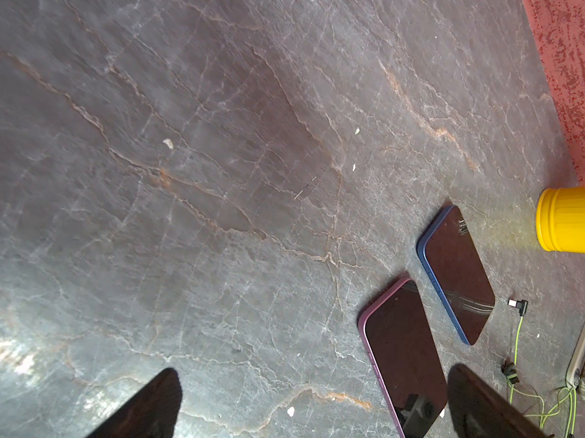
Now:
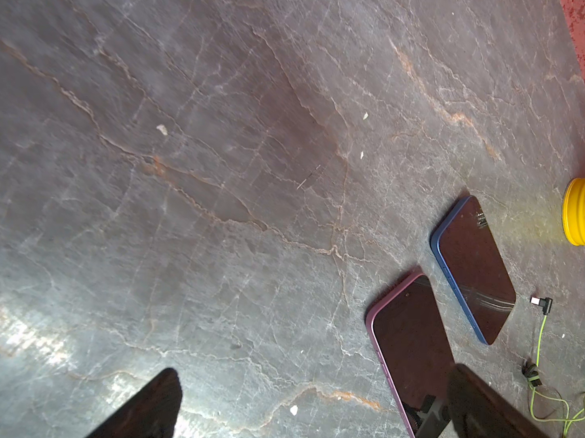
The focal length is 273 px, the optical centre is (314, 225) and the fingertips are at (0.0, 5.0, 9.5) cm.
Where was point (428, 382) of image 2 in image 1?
[415, 382]
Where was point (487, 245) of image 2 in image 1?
[468, 251]
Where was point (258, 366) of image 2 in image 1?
[257, 369]
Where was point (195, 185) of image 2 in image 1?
[199, 196]
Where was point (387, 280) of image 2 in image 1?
[378, 285]
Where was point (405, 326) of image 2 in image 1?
[394, 329]
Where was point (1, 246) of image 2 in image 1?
[12, 256]
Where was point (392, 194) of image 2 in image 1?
[382, 204]
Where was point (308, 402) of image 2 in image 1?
[304, 403]
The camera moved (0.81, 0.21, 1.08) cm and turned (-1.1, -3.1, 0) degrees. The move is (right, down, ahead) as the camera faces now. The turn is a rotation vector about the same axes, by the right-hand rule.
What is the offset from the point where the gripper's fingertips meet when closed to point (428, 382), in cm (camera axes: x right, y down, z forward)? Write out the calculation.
In image 1: (415, 382)
Lens distortion: small
Without the rotation = (415, 382) rotated by (1.1, 3.1, 0) degrees = (431, 378)
Parallax in y = 378 - 382 = -4 px, too small to triangulate
Depth ≈ 24.4 cm
Right of the camera ≈ 10.3 cm
Down from the camera ≈ 13.2 cm
From the fingertips = (right, down, depth) - fingertips = (10.3, 13.2, 24.4) - (0.0, 5.0, 9.5) = (10.3, 8.2, 14.9) cm
Between the fingers? no
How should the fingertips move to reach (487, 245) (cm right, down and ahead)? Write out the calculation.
In image 1: (468, 251)
Lens distortion: small
Without the rotation = (468, 251) rotated by (1.1, 3.1, 0) degrees = (488, 246)
Parallax in x = 488 - 487 = 1 px, too small to triangulate
Depth ≈ 27.8 cm
Right of the camera ≈ 17.7 cm
Down from the camera ≈ 1.9 cm
From the fingertips = (right, down, depth) - fingertips = (17.7, 1.9, 27.8) - (0.0, 5.0, 9.5) = (17.7, -3.1, 18.3) cm
Between the fingers? no
